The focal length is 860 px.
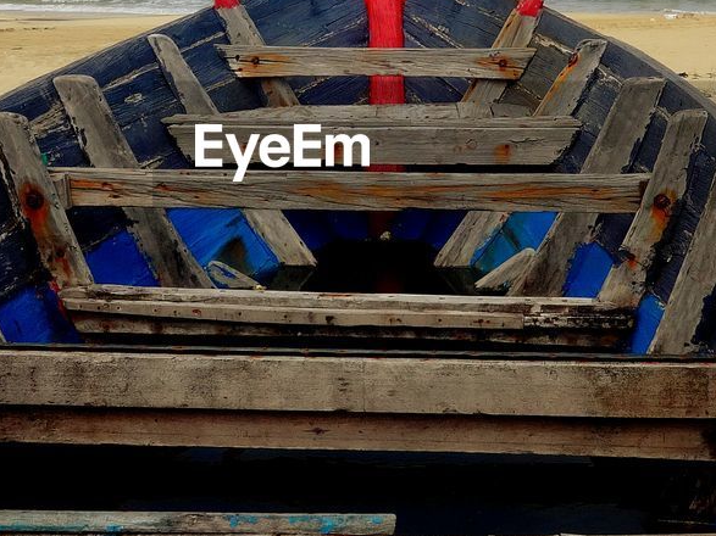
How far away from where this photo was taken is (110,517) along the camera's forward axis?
1.64 metres

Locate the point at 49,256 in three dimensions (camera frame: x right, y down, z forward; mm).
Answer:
(-1177, -54, 3369)

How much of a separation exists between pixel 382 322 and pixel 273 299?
1.32ft

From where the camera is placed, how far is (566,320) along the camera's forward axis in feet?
9.96

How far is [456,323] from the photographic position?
297 cm

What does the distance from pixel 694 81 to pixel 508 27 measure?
6.18 meters

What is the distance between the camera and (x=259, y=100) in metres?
5.34

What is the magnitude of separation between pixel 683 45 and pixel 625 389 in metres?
13.3

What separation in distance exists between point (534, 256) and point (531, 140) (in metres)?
0.53

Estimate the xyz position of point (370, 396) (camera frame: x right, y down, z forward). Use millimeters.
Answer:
(33, 317, 2251)

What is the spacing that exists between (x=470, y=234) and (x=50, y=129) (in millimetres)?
2180

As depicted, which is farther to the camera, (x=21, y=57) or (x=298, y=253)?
(x=21, y=57)

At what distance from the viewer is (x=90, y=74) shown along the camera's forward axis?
3.89m

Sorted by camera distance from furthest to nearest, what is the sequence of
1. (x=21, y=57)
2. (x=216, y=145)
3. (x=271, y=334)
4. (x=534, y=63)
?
(x=21, y=57)
(x=534, y=63)
(x=216, y=145)
(x=271, y=334)

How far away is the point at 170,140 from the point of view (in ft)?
14.4

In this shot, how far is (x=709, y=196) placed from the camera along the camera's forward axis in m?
2.86

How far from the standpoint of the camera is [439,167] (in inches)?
178

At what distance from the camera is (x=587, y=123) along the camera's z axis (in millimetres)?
4182

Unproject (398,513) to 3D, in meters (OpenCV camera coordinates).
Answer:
(0.14, 0.81, 3.05)

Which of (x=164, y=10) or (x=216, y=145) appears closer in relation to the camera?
(x=216, y=145)

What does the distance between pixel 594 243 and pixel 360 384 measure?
1.97 m

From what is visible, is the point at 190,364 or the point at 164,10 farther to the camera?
the point at 164,10

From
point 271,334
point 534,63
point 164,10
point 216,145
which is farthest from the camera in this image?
point 164,10
